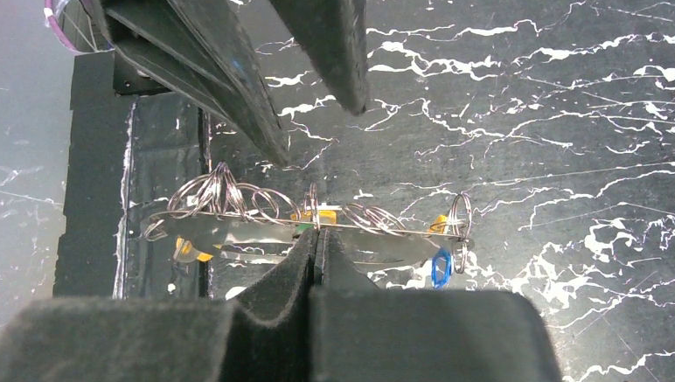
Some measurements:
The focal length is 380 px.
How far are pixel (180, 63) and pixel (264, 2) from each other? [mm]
Looks like 297 mm.
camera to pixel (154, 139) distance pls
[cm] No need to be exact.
It's 35 cm away.
